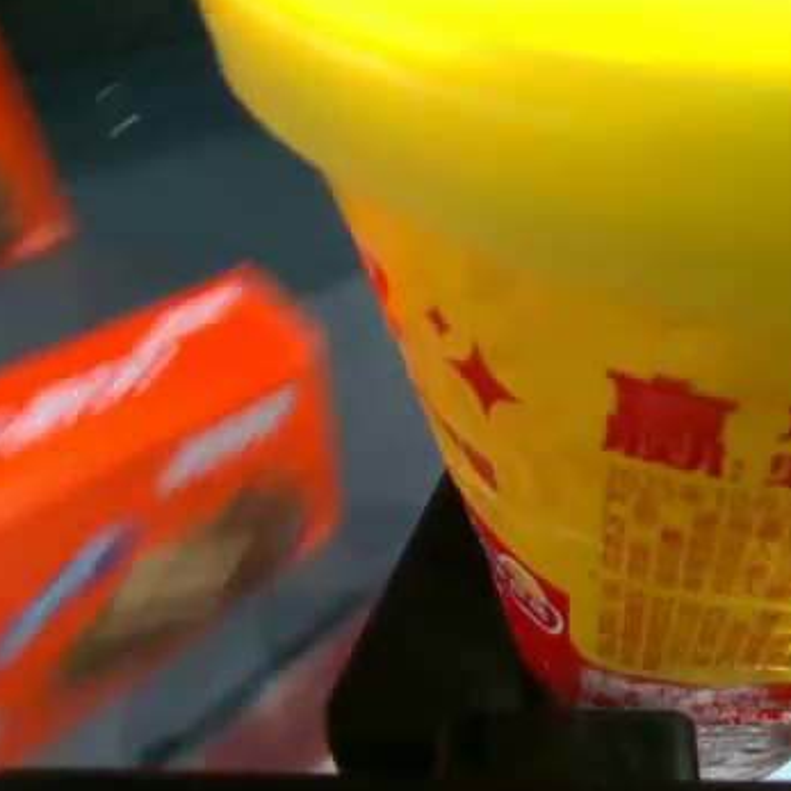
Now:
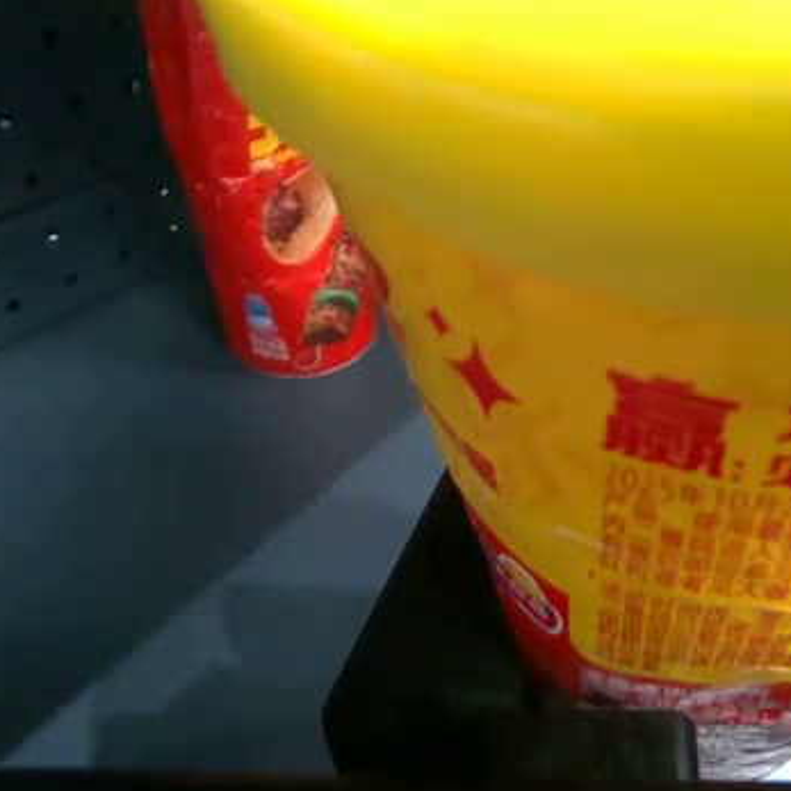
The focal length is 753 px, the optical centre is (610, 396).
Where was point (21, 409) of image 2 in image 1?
[217, 159]
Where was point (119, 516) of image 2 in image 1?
[282, 223]
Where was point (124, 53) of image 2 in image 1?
out of view
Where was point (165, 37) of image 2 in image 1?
out of view
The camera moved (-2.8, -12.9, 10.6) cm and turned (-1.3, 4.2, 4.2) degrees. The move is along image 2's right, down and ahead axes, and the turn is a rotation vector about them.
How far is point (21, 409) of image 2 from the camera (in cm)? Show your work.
Match in image 1: (217, 159)
Lens distortion: too large to triangulate
Estimated depth ≈ 29.0 cm
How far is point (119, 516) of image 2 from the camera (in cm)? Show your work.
Match in image 1: (282, 223)
Lens distortion: small
With the camera's turn undone = (282, 223) rotated by (1.3, -4.2, -4.2) degrees = (199, 226)
Disparity in y = 226 − 516 = -290 px
Pixels from centre = 226 − 396 = -170 px
Depth = (focal length × move down − pixels from centre × move ahead) / disparity = (753 × (-12.9) − (-170) × 10.6) / (-290) = (-9713.7 − (-1802)) / (-290) = -7911.7 / (-290) = 27.3 cm
